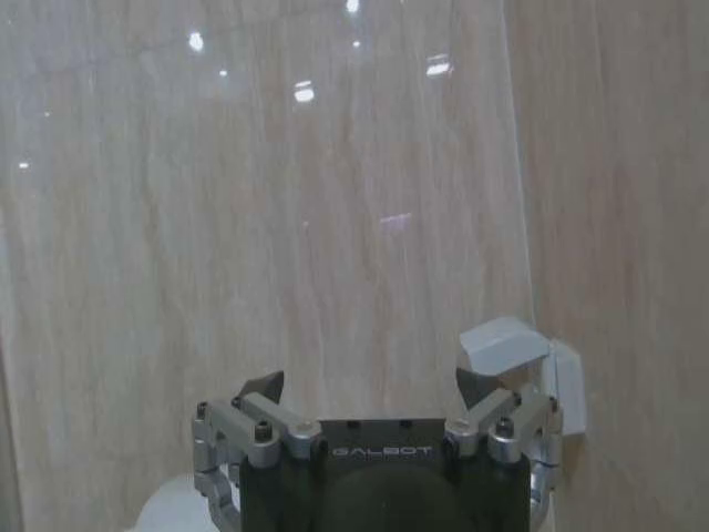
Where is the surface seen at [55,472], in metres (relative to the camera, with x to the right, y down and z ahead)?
(-0.528, 0.264, 0.619)

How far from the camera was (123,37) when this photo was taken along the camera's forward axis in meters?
0.605

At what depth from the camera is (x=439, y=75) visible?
21.87 inches

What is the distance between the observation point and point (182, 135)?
0.590m

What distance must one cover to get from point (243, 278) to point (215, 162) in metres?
0.149

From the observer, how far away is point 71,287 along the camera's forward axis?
611mm

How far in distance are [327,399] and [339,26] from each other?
0.447 meters

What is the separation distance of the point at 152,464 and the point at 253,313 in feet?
0.864

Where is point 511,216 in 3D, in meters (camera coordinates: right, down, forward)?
(0.230, -0.061, 0.545)

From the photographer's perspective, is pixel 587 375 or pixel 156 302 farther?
pixel 156 302

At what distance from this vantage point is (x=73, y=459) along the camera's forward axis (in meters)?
0.613

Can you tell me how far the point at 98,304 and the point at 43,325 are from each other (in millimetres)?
113

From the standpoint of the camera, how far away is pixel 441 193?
0.556 meters

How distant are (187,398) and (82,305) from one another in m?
0.221

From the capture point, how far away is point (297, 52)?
0.575 metres

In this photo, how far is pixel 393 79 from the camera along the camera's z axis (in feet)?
1.842

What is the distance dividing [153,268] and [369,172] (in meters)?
0.378

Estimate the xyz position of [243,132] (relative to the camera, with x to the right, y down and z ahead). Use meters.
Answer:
(-0.188, -0.167, 0.580)

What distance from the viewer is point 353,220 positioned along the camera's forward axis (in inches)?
22.38
